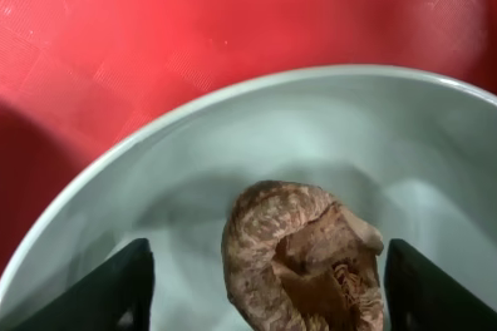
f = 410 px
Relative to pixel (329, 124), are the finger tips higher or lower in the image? In the image, the finger tips appear lower than pixel (329, 124).
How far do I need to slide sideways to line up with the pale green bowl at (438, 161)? 1.8 inches right, roughly.
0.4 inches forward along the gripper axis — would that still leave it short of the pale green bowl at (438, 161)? Yep
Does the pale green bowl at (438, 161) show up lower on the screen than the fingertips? Nope.
